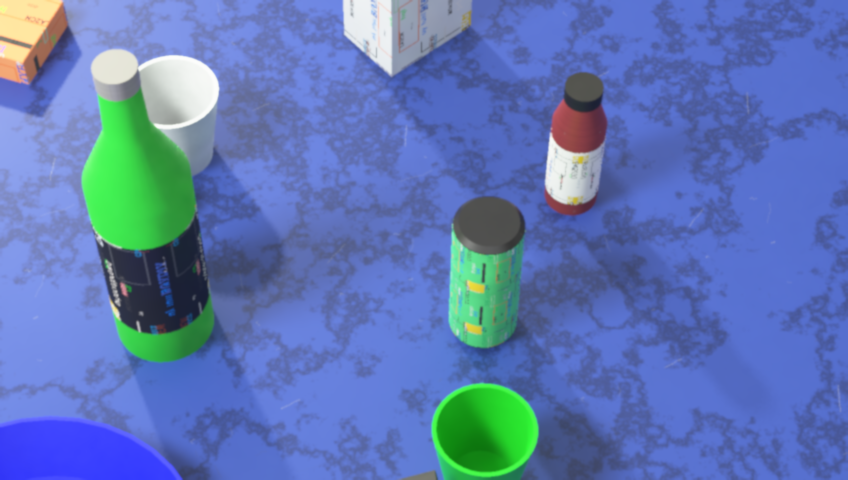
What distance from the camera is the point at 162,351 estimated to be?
4.411ft

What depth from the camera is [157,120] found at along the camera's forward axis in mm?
1471

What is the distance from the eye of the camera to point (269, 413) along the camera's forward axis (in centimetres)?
133.1

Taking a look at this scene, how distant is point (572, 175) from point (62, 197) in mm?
420

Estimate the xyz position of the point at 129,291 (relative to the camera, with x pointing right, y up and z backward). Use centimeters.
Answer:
(-21.5, -3.8, -128.2)

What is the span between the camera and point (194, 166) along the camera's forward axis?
1453mm

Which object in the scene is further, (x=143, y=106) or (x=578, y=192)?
(x=578, y=192)

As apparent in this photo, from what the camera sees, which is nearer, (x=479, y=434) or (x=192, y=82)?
(x=479, y=434)

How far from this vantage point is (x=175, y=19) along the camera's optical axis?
1.567 m

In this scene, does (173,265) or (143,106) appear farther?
(173,265)

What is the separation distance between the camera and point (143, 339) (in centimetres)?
133.3

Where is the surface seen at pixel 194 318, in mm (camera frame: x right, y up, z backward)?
(-174, -60, -1330)

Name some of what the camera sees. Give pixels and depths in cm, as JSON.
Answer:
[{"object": "can", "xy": [486, 270], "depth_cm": 127.7}]

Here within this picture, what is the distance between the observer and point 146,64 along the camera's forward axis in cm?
143.0

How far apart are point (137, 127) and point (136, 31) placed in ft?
1.349

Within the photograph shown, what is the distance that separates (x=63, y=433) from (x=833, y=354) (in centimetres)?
59.1

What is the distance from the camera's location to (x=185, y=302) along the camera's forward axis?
1306 mm

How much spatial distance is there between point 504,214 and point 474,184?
188 millimetres
